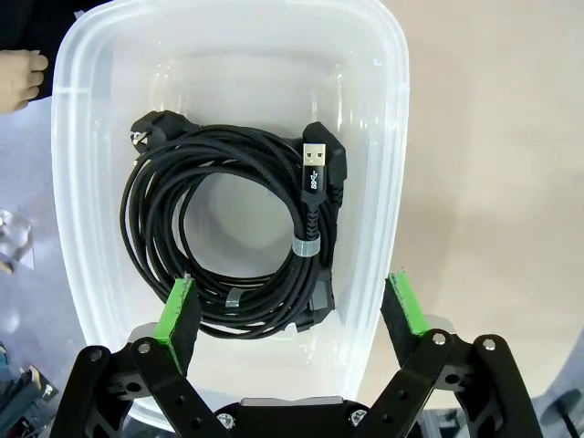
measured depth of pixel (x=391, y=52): 14.3 cm.
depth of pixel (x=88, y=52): 16.6 cm.
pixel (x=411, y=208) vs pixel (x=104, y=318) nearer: Pixel (x=104, y=318).
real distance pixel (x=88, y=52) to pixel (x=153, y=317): 25.0 cm.
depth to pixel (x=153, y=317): 30.7 cm.
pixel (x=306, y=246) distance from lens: 22.2 cm.
